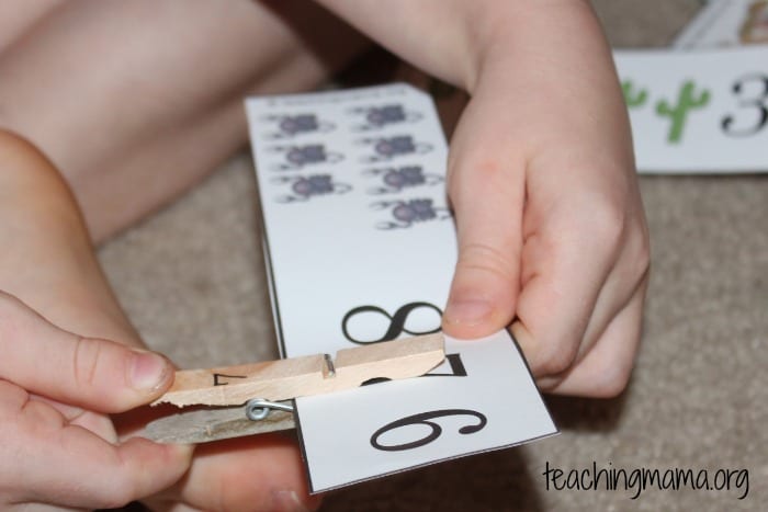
Prompt: Figure out the length of the wooden clothespin near 281,388.
a. 12.8 centimeters
b. 7.2 centimeters
c. 22.8 centimeters
Response: b. 7.2 centimeters

Prompt: How wide does the hand have to open to take the number card near 377,282?
a. 4.9 centimeters
b. 7.8 centimeters
Response: a. 4.9 centimeters

